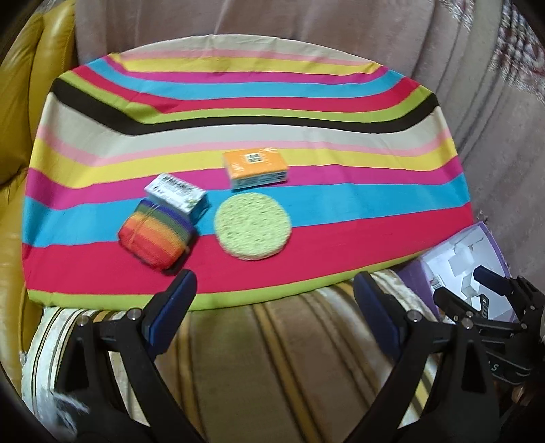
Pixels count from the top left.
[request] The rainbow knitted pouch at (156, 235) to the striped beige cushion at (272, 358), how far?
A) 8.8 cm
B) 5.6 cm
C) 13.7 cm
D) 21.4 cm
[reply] C)
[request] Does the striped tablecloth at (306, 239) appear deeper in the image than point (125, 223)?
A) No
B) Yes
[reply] B)
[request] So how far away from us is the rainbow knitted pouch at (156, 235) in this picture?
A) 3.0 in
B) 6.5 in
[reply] B)
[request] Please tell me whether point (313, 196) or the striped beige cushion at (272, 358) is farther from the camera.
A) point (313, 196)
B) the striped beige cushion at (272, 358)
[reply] A)
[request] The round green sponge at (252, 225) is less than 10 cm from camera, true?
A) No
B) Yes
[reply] A)
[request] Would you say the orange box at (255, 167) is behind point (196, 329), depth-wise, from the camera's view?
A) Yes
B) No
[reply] A)
